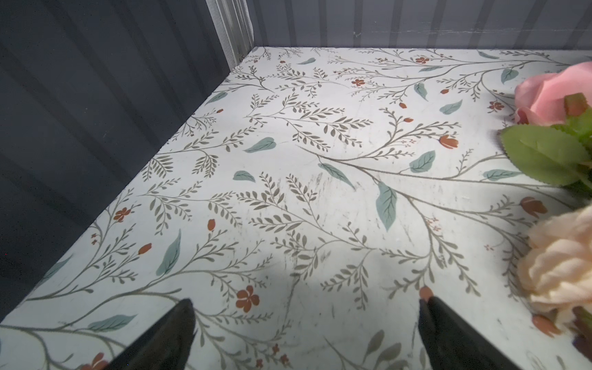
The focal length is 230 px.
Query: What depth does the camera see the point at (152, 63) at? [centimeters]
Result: 32.6 centimeters
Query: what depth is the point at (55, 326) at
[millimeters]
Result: 160 millimeters
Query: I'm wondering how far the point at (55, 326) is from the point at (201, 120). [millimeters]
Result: 202 millimeters
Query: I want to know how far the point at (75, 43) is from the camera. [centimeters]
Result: 25.0 centimeters
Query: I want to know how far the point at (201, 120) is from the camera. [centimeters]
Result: 28.0 centimeters
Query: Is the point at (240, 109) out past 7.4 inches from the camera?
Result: Yes
